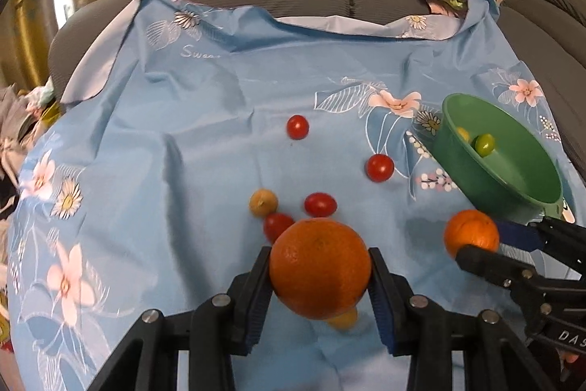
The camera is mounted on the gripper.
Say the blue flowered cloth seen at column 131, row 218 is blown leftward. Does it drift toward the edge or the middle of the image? The edge
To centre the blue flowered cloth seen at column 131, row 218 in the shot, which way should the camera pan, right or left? Left
